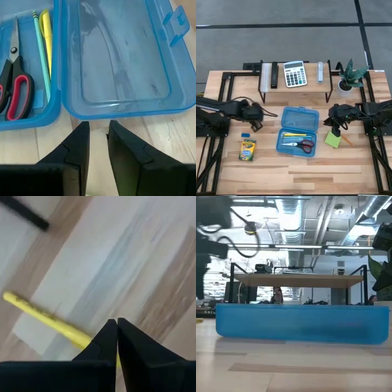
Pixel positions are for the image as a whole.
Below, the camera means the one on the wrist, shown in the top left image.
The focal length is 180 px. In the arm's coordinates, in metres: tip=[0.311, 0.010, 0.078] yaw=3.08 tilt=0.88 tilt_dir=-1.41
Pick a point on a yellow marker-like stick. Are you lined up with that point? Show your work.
Yellow marker-like stick: pixel (48, 34)
Spot straight below the gripper: (111, 154)
Offset right in the picture ≈ -0.075 m
Offset up in the picture ≈ 0.169 m
Picture right, in the arm's axes = (cos(yaw), sin(yaw)) = (cos(3.08), sin(3.08)) = (-0.998, 0.062)
Picture up, in the arm's axes = (-sin(yaw), cos(yaw)) = (-0.062, -0.998)
Move = offset right × picture right + offset up × picture up = -0.075 × (-0.998, 0.062) + 0.169 × (-0.062, -0.998) = (0.064, -0.173) m
Target = tip + move = (0.311, 0.010) + (0.064, -0.173) = (0.375, -0.163) m
Distance to move = √(0.064² + (-0.173)²) = 0.184 m
Lined up (within 0.02 m)? 0.184 ≥ 0.02, so no
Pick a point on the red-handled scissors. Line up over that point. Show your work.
Red-handled scissors: pixel (7, 88)
Spot straight below the gripper: (111, 154)
Offset right in the picture ≈ -0.124 m
Offset up in the picture ≈ 0.085 m
Picture right, in the arm's axes = (cos(yaw), sin(yaw)) = (cos(3.08), sin(3.08)) = (-0.998, 0.062)
Picture up, in the arm's axes = (-sin(yaw), cos(yaw)) = (-0.062, -0.998)
Move = offset right × picture right + offset up × picture up = -0.124 × (-0.998, 0.062) + 0.085 × (-0.062, -0.998) = (0.118, -0.093) m
Target = tip + move = (0.311, 0.010) + (0.118, -0.093) = (0.429, -0.083) m
Distance to move = √(0.118² + (-0.093)²) = 0.150 m
Lined up already (within 0.02 m)? 0.150 ≥ 0.02, so no
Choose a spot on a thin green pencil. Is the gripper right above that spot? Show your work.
Thin green pencil: pixel (41, 50)
Spot straight below the gripper: (111, 154)
Offset right in the picture ≈ -0.084 m
Offset up in the picture ≈ 0.142 m
Picture right, in the arm's axes = (cos(yaw), sin(yaw)) = (cos(3.08), sin(3.08)) = (-0.998, 0.062)
Picture up, in the arm's axes = (-sin(yaw), cos(yaw)) = (-0.062, -0.998)
Move = offset right × picture right + offset up × picture up = -0.084 × (-0.998, 0.062) + 0.142 × (-0.062, -0.998) = (0.075, -0.147) m
Target = tip + move = (0.311, 0.010) + (0.075, -0.147) = (0.386, -0.137) m
Distance to move = √(0.075² + (-0.147)²) = 0.165 m
Lined up (within 0.02 m)? 0.165 ≥ 0.02, so no
